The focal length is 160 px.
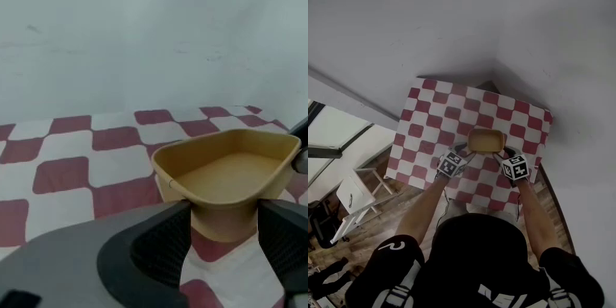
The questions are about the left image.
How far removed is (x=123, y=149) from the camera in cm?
29.0

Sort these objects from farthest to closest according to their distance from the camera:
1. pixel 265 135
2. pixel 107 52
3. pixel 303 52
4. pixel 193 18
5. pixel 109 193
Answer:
pixel 107 52 > pixel 193 18 > pixel 303 52 > pixel 109 193 > pixel 265 135

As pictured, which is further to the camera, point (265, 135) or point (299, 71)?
point (299, 71)

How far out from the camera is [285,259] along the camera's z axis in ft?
0.187

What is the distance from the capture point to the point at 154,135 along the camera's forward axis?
1.064 ft

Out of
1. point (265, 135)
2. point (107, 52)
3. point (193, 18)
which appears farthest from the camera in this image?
point (107, 52)

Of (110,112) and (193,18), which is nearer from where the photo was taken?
(193,18)

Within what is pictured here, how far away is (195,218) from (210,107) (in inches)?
15.55

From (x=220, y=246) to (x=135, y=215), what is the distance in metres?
0.136

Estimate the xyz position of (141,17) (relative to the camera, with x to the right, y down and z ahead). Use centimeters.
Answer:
(-10.3, -54.2, 53.6)

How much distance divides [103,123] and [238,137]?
0.911ft

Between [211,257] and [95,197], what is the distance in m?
0.156

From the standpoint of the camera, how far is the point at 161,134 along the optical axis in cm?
32.8

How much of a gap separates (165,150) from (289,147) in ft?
0.423

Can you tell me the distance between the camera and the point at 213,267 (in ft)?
0.483

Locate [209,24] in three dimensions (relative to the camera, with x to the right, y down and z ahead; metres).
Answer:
(0.153, -0.451, 0.416)

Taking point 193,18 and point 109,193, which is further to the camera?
point 193,18

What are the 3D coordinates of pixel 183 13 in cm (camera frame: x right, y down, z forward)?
(5.8, -50.7, 44.2)

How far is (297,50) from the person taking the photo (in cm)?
28.9

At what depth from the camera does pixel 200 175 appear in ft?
0.497

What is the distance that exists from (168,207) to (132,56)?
2.408ft

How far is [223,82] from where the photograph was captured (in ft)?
1.660

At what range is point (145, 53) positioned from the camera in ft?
2.027
